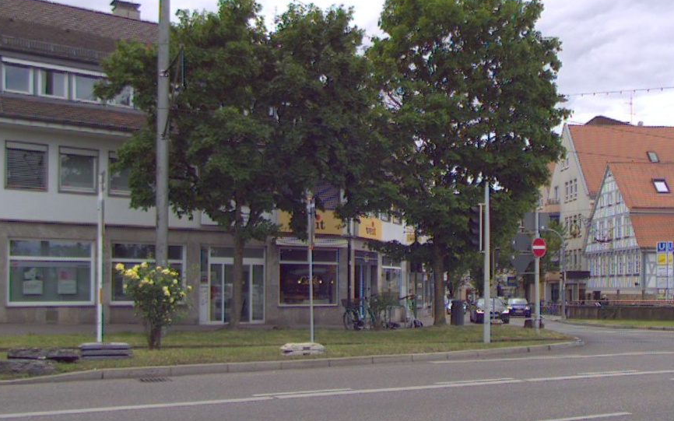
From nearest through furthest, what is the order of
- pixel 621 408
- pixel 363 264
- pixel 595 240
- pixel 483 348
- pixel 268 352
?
pixel 621 408
pixel 268 352
pixel 483 348
pixel 363 264
pixel 595 240

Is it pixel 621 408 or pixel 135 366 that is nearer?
pixel 621 408

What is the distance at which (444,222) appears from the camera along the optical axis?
24059 millimetres

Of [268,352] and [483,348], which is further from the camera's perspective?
[483,348]

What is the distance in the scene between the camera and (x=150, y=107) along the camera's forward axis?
938 inches

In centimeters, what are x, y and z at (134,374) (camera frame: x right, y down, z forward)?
(-313, 244, 1179)

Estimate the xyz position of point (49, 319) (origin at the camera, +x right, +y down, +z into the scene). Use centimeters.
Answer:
(-911, 335, 2438)

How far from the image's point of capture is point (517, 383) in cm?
1081

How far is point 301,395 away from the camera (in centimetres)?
954

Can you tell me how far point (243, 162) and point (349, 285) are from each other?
12.4 metres

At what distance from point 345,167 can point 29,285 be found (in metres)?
11.3

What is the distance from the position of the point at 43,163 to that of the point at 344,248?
12.2m

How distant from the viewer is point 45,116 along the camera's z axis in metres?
25.2

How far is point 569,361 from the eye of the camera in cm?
1405

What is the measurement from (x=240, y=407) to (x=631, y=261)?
5349 cm

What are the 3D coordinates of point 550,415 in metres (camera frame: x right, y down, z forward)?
(2.28, 2.11, 7.99)

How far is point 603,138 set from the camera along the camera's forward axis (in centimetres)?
7417

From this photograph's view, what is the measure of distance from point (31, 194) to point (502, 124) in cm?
1539

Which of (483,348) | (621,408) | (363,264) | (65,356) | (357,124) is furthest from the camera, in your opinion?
(363,264)

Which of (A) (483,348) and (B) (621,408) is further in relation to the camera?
(A) (483,348)

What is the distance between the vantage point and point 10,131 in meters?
25.4

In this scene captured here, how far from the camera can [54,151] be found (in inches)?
1029

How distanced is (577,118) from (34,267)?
2419 inches
